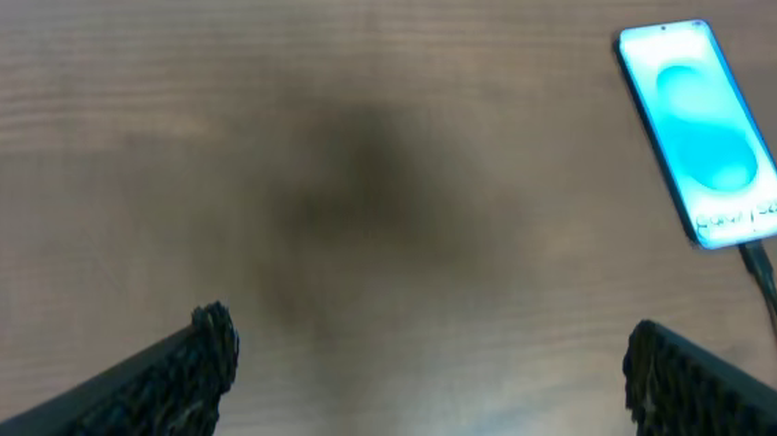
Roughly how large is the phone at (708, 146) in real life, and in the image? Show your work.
True span ~ 16.2 cm
Opposite edges: (654, 25), (750, 240)
Span in pixels = sqrt((750 - 654)**2 + (240 - 25)**2) = 235 px
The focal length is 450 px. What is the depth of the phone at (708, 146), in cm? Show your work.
Depth = focal length * true span / span in pixels = 450 * 16.2 / 235 = 31.0 cm
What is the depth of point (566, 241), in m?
0.273
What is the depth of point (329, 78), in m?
0.292
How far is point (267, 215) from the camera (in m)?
0.260
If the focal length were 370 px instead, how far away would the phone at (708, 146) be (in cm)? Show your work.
Depth = focal length * true span / span in pixels = 370 * 16.2 / 235 = 25.5 cm
